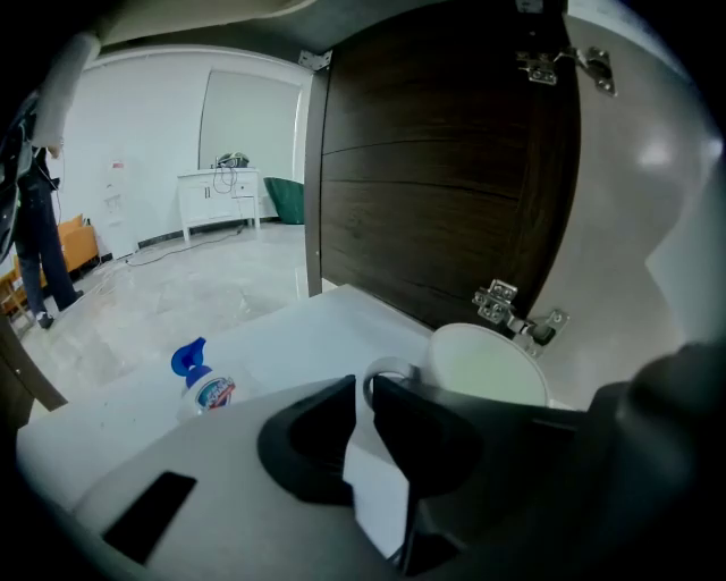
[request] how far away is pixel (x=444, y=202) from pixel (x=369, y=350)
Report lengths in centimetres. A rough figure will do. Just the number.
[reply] 20
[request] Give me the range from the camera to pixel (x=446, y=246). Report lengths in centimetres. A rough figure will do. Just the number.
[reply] 20
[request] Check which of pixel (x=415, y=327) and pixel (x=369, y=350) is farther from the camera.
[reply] pixel (x=415, y=327)
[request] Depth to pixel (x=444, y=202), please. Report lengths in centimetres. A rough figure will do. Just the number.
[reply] 18
